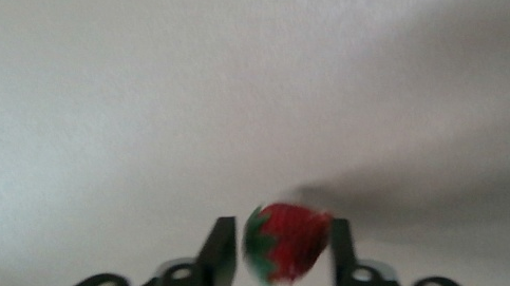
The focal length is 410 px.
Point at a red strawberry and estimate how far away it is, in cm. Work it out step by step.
Location: (285, 234)
Edge pixels: (278, 283), (291, 205)
Span in the image = √((291 - 278)² + (283 - 205)²) = 79 px
Actual span ≈ 2.9 cm
Distance = focal length × actual span / span in the image = 410 × 2.9 / 79 = 15.1 cm
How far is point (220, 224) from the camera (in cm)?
14.8
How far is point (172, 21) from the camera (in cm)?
18.7
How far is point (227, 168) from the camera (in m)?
0.197
